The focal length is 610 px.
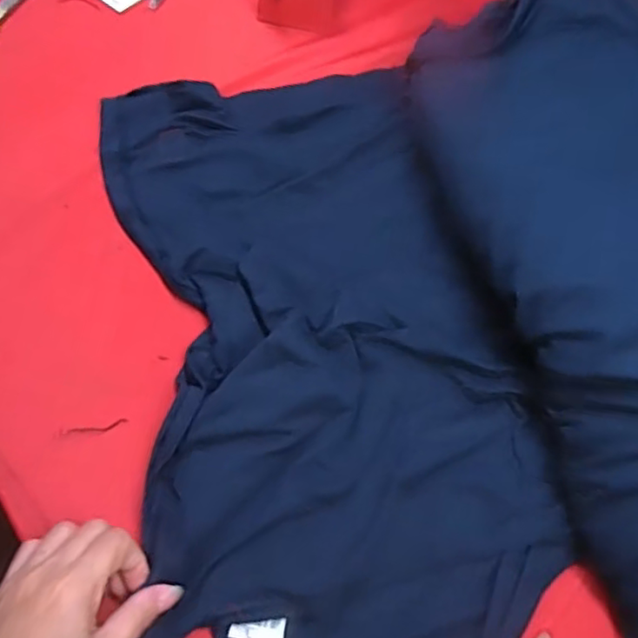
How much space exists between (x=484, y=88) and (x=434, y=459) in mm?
270

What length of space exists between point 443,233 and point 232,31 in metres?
0.302

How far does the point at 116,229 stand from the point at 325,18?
0.956 ft

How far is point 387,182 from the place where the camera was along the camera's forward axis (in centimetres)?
50.2

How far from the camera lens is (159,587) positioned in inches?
15.03

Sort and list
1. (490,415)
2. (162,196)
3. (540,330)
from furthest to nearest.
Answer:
(162,196) → (490,415) → (540,330)

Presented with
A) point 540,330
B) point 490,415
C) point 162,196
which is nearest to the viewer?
point 540,330

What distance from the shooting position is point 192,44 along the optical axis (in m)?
0.563

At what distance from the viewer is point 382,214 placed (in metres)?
0.483

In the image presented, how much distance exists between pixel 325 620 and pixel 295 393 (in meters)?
0.138

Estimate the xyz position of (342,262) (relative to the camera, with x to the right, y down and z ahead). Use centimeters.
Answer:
(1.7, -4.4, 46.0)

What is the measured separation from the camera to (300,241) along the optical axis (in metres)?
0.472

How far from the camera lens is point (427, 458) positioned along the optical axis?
1.391 feet

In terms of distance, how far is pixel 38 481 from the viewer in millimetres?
411

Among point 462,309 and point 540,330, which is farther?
point 462,309

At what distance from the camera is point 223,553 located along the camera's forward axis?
0.391 m

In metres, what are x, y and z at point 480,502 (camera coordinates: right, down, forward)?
(0.106, 0.119, 0.415)

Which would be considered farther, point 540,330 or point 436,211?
point 436,211

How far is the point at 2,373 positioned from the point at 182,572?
0.190m

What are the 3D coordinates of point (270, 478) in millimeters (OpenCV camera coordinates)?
(-31, 102, 409)

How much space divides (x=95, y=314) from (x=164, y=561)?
18.5 cm

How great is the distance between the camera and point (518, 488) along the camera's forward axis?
0.420 m

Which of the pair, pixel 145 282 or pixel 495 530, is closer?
pixel 495 530
